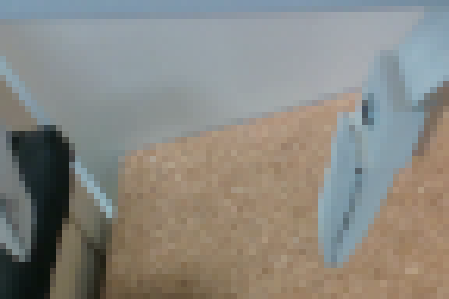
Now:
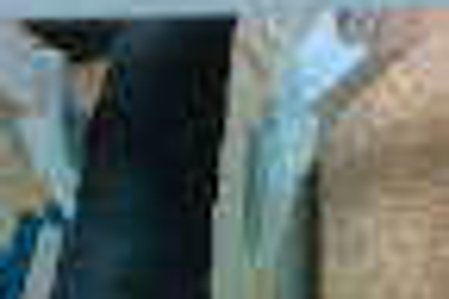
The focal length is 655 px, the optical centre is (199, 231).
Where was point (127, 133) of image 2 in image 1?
out of view
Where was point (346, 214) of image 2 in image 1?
out of view
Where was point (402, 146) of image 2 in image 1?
[159, 293]
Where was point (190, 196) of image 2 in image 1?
out of view
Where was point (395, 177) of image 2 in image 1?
out of view
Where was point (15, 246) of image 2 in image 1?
out of view
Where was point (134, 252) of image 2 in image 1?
out of view
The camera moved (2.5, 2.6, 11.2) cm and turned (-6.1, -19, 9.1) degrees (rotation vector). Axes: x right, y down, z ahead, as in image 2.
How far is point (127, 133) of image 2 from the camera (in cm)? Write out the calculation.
In image 1: out of view, so can't triangulate
Depth by eye ~ 13.7 cm
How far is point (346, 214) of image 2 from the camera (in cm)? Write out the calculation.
In image 1: out of view, so can't triangulate
Depth by eye ~ 29.7 cm
